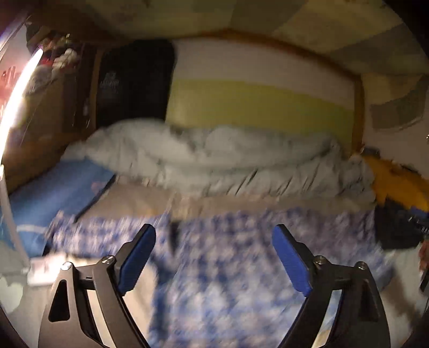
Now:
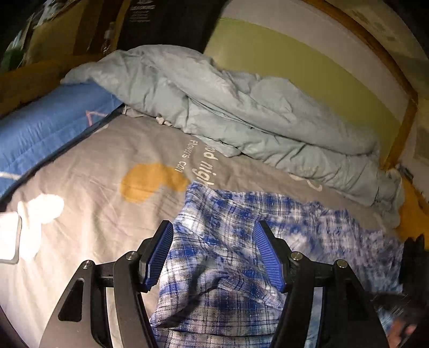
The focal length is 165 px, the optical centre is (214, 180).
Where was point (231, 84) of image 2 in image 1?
[187, 146]
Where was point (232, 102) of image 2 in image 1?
[191, 159]
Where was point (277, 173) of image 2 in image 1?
[238, 199]
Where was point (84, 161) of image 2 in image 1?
[101, 219]
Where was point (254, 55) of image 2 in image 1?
[206, 108]
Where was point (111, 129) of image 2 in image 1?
[111, 195]
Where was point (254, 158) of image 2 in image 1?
[218, 194]
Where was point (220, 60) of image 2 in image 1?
[180, 120]
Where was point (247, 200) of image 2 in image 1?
[213, 223]
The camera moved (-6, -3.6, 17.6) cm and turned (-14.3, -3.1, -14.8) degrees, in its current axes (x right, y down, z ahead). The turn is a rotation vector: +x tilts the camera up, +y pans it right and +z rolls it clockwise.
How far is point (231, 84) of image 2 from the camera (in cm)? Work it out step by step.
In image 1: (187, 146)
Lens distortion: too large to triangulate
Depth ≈ 40.8 cm
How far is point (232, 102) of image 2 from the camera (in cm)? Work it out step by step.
In image 1: (191, 159)
Lens distortion: too large to triangulate
Depth ≈ 41.5 cm
